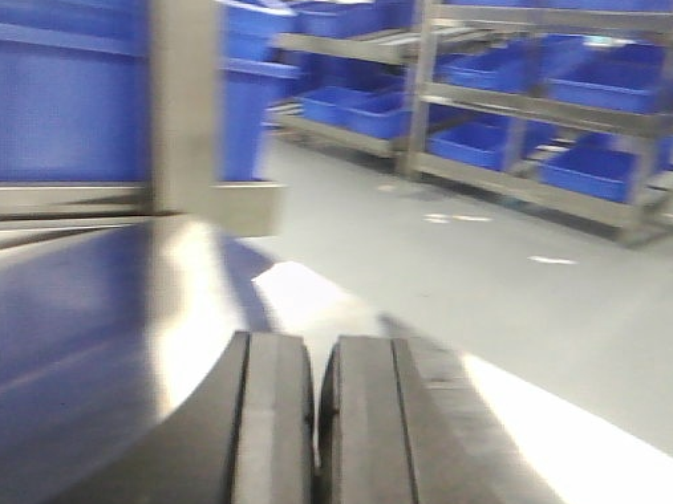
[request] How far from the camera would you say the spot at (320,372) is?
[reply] about 421 mm
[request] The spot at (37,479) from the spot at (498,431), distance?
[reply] about 242 mm
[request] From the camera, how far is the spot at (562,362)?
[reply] about 1649 mm
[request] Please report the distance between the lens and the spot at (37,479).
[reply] about 308 mm
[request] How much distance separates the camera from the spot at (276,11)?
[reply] about 704 mm
